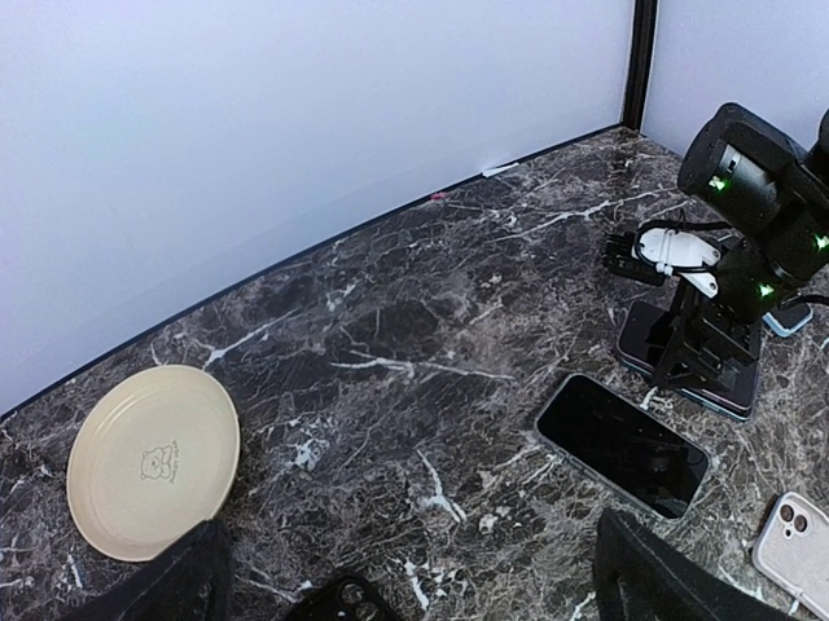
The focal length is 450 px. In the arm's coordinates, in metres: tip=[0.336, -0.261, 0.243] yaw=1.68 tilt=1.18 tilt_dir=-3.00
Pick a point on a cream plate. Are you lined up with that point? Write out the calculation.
Cream plate: pixel (153, 459)
Spot straight below the gripper: (446, 616)
Gap right in the picture ≈ -0.267 m
Gap up in the picture ≈ 0.123 m
Picture right, in the arm's axes = (cos(yaw), sin(yaw)) = (cos(1.68), sin(1.68)) = (-0.109, 0.994)
Picture up, in the arm's axes = (-sin(yaw), cos(yaw)) = (-0.994, -0.109)
Move = gap right × picture right + gap up × picture up = -0.267 × (-0.109, 0.994) + 0.123 × (-0.994, -0.109) = (-0.093, -0.279) m
Goal = tip + move = (0.336, -0.261) + (-0.093, -0.279) = (0.243, -0.540) m
Length of the move = √((-0.093)² + (-0.279)²) = 0.294 m
Lined up (within 0.02 m)? 0.294 ≥ 0.02, so no
